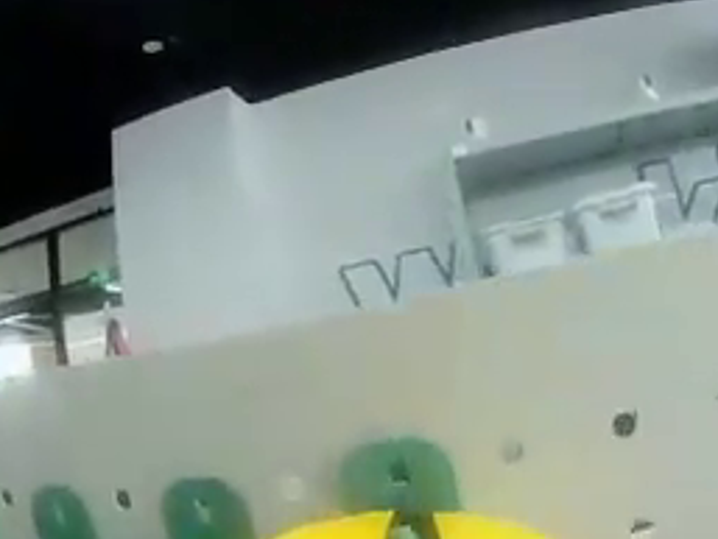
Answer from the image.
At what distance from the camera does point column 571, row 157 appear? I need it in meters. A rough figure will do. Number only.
2.30
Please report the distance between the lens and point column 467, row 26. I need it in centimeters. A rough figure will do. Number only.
270
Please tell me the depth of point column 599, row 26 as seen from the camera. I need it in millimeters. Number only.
2598
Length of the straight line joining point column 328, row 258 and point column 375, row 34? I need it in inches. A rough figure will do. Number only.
43
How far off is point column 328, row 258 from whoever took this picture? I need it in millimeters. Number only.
2785
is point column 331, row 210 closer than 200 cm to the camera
No
